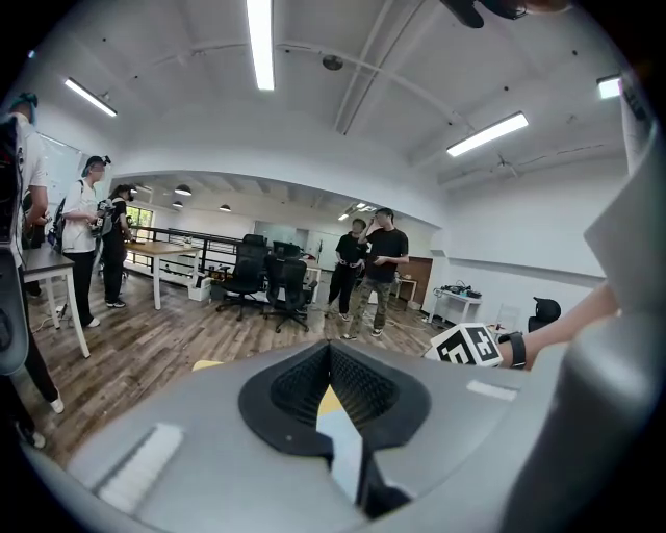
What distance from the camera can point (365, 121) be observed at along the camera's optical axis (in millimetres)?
2178

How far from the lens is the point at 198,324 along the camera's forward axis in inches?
59.44

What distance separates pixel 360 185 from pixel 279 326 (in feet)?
9.20

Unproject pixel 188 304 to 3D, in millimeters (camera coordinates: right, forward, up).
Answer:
(-2108, 1843, -620)

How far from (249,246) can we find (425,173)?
409.2 centimetres

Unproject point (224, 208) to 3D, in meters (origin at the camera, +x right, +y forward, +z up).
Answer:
(-3.418, 4.380, 1.763)

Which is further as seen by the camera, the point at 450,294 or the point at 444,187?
the point at 444,187

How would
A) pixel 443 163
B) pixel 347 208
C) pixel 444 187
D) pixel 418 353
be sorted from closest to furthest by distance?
1. pixel 418 353
2. pixel 443 163
3. pixel 444 187
4. pixel 347 208

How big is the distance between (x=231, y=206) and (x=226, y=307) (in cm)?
384.2

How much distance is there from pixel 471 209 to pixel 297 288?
406.8 cm

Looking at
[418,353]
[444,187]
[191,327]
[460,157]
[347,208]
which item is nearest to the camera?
[191,327]

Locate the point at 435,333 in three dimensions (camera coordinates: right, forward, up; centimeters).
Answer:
(207.8, 261.0, -139.3)

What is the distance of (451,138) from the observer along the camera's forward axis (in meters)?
1.97

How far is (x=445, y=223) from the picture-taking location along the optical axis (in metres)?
3.38

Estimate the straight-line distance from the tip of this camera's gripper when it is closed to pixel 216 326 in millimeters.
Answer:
2165

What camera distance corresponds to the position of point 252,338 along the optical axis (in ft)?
5.21

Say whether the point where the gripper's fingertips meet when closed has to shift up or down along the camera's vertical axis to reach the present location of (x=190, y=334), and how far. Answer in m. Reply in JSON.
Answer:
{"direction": "down", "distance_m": 0.723}

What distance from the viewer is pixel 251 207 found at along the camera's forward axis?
4.65 meters

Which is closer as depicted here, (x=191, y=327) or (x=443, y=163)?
(x=191, y=327)

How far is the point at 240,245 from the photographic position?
2.29 meters

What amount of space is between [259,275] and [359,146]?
3.06 metres

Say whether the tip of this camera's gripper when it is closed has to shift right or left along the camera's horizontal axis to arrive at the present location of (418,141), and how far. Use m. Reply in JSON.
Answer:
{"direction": "right", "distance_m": 1.733}

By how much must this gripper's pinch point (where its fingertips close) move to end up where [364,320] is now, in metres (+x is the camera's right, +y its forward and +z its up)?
(0.665, 2.806, -1.056)

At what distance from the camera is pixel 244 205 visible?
4.59 meters

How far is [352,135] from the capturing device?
103.91 inches

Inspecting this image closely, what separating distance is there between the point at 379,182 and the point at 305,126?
5.973 feet

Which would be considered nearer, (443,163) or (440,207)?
(443,163)
